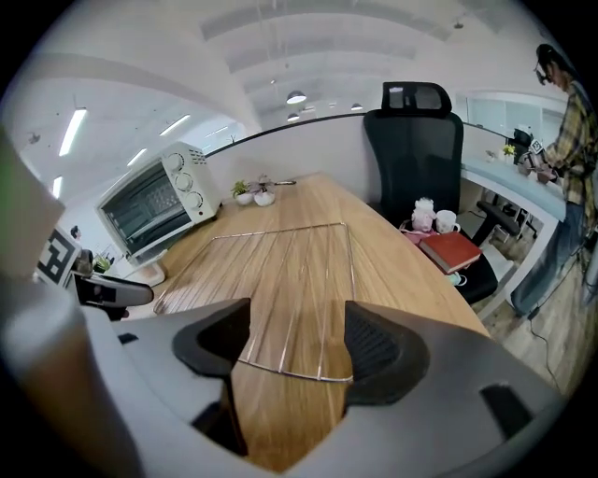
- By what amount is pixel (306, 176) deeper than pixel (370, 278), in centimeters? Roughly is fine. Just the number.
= 48
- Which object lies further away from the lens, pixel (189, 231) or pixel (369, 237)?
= pixel (189, 231)
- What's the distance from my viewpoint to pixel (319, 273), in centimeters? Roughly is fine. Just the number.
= 17
